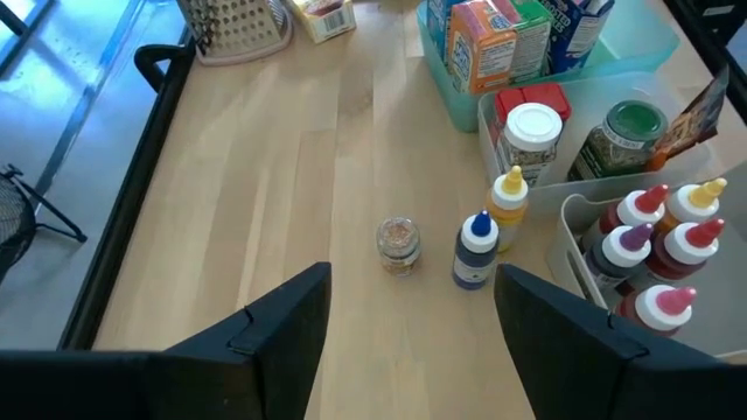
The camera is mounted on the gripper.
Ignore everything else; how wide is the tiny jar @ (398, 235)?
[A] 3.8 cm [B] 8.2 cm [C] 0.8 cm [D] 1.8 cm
A
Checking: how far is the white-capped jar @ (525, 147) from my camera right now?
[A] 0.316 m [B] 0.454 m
A
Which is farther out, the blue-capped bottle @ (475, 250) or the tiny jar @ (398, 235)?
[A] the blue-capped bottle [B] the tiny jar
B
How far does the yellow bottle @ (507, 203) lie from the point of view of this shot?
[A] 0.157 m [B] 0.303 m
B
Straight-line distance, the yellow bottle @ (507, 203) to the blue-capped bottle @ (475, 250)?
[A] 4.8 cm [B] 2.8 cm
A
